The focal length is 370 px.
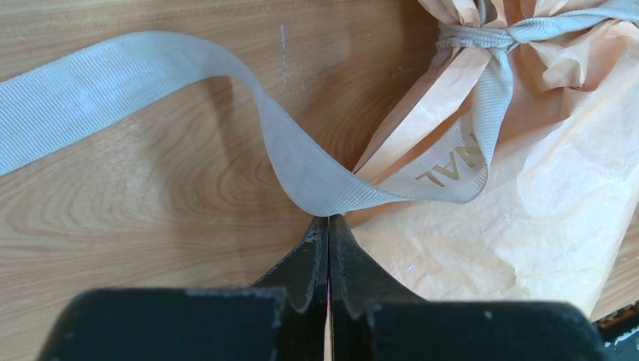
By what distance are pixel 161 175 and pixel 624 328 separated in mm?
348

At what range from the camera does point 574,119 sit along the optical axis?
117 mm

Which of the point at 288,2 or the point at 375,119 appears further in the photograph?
the point at 375,119

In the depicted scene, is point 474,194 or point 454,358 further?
point 474,194

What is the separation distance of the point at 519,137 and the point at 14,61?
0.169 m

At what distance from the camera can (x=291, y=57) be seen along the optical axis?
0.148 metres

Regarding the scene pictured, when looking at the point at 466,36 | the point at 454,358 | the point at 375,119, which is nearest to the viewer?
the point at 454,358

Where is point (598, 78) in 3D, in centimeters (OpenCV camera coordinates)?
(9.2, -3.4, 11.7)

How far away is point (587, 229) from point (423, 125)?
0.076m

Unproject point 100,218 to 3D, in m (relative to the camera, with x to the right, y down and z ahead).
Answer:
(-0.082, 0.014, 0.140)

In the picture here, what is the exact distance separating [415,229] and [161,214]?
99 millimetres

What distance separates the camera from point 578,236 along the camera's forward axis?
0.135 m

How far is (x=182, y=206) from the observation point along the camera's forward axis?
5.85 inches

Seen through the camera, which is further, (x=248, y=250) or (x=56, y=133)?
(x=248, y=250)

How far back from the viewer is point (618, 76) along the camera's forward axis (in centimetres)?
11.4

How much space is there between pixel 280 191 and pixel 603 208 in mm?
126

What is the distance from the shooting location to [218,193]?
15.2 centimetres

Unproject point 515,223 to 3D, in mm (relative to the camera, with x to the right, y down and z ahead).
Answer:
(71, 16, 131)

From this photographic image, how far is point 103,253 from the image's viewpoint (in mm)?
143

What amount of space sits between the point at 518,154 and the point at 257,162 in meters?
0.098

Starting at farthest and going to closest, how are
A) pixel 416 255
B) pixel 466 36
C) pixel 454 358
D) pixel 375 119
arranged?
pixel 375 119, pixel 416 255, pixel 466 36, pixel 454 358

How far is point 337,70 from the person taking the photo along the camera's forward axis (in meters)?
0.156

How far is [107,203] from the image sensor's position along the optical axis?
0.457 feet
